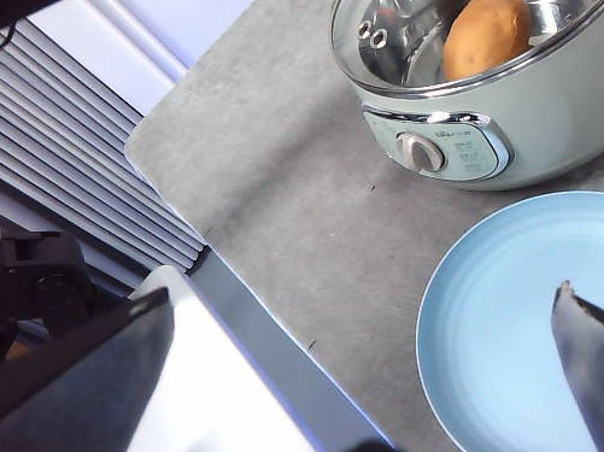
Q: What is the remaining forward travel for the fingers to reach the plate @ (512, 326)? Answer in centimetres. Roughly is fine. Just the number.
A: 21
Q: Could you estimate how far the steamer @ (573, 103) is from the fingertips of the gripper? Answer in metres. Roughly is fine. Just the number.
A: 0.27
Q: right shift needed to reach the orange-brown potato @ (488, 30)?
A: Yes
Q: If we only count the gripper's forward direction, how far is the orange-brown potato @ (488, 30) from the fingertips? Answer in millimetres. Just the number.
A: 310
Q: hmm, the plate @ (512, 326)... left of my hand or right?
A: right
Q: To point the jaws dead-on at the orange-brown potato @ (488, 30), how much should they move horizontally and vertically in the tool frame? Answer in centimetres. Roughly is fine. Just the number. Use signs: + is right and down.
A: 9, -4
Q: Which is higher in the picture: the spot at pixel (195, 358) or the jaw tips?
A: The jaw tips
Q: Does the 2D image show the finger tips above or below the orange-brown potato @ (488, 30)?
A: Below
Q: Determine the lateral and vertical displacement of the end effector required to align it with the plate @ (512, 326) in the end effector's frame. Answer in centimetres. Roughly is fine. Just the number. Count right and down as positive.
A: 10, 15
